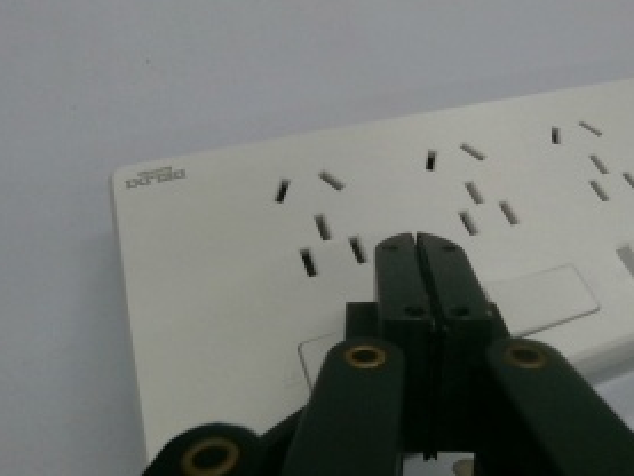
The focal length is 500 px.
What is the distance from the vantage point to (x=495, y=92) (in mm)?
201

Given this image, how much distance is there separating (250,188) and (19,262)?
7.1 cm

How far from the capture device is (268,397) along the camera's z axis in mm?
104

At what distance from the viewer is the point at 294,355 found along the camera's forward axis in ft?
0.358

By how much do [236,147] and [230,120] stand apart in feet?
0.152

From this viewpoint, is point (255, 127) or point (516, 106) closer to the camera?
point (516, 106)

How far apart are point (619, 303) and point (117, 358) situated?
0.129 meters

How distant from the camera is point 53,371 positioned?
0.131 m

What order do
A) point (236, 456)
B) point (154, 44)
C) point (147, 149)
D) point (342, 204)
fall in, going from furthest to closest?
point (154, 44) → point (147, 149) → point (342, 204) → point (236, 456)

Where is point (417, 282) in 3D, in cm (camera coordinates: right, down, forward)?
(1.8, 0.8, 8.7)

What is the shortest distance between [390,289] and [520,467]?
3.5 centimetres

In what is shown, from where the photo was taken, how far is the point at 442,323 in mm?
78

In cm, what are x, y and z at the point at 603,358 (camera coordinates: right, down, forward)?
(7.1, 3.0, 11.6)

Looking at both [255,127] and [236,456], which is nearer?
[236,456]

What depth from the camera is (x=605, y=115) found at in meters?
0.158

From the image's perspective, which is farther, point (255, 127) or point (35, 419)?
point (255, 127)

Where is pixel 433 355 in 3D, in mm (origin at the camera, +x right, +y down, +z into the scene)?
(19, 19, 79)

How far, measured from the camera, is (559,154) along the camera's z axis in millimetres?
147

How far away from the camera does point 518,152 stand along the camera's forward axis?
147 mm

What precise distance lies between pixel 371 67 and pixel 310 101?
0.112 feet

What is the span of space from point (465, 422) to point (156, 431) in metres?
0.060

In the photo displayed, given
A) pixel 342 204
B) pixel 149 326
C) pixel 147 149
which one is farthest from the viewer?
pixel 147 149

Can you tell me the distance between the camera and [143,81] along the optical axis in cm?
19.6
